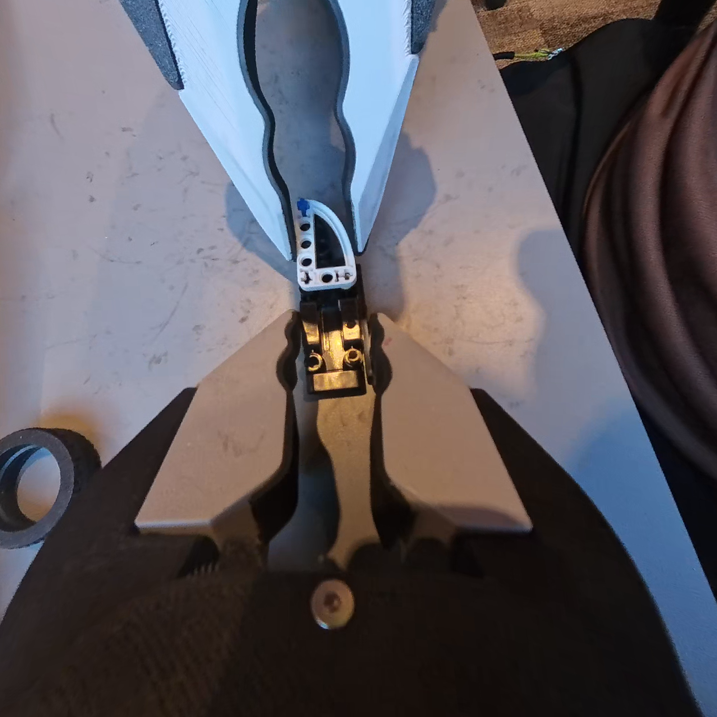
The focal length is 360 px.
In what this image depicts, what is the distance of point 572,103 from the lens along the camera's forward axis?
0.273 metres

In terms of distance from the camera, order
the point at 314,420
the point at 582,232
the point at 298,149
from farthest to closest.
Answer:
1. the point at 582,232
2. the point at 298,149
3. the point at 314,420

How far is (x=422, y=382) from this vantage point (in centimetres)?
9.7

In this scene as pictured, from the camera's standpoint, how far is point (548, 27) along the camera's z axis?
105.0cm

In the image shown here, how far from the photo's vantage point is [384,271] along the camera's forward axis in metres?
0.161

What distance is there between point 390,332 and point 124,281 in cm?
12.9

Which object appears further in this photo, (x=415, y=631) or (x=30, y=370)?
(x=30, y=370)

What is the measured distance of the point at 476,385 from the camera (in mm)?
149

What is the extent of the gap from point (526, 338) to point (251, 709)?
14.6cm

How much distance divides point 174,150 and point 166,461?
6.78 inches

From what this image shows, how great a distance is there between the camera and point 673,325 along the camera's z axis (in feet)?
0.641

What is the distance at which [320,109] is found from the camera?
0.590 ft

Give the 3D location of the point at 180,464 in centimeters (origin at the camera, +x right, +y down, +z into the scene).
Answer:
(-3.6, 2.2, 7.2)

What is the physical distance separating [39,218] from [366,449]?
193 mm

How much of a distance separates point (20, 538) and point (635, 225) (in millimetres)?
314

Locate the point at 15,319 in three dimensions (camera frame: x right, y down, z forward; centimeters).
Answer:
(-15.8, -1.8, 15.7)

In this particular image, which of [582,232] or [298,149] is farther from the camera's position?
[582,232]

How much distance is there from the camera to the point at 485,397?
9.4 centimetres

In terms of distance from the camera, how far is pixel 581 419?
0.479 feet

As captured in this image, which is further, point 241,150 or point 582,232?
point 582,232

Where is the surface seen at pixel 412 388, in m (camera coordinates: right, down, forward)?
(0.014, 0.008, 0.095)

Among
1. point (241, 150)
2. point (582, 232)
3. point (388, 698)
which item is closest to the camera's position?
point (388, 698)

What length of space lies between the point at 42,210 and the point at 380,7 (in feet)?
0.589
